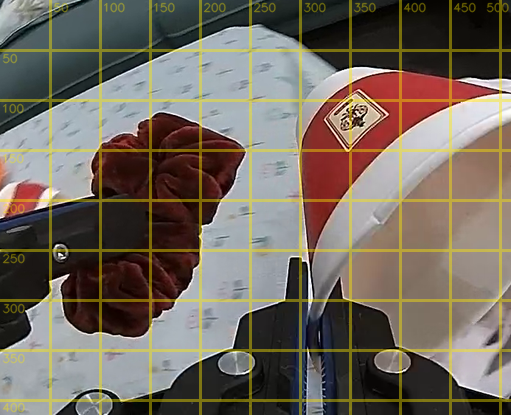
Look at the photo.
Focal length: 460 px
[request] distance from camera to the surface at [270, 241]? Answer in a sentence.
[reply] In camera coordinates, the surface at [270, 241] has a depth of 333 mm.
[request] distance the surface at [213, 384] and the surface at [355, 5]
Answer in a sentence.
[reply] distance from the surface at [213, 384] to the surface at [355, 5] is roughly 999 mm
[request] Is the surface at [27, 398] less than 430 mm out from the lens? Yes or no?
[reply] yes
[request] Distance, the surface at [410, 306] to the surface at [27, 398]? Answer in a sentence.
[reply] The surface at [27, 398] lies at a distance from the surface at [410, 306] of about 336 mm.
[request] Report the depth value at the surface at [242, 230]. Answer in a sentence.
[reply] The z-distance from the camera to the surface at [242, 230] is 349 mm.
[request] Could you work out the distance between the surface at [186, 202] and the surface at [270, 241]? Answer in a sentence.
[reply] The 3D distance between the surface at [186, 202] and the surface at [270, 241] comes to 184 mm.
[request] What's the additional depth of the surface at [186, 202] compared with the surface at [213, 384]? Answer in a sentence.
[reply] With the surface at [213, 384] set to zero depth, the surface at [186, 202] sits at 74 mm.
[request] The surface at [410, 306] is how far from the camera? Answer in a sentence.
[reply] Seen from the camera, the surface at [410, 306] lies at a depth of 152 mm.
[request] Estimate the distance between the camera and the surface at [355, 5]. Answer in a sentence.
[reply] The depth of the surface at [355, 5] is 927 mm.
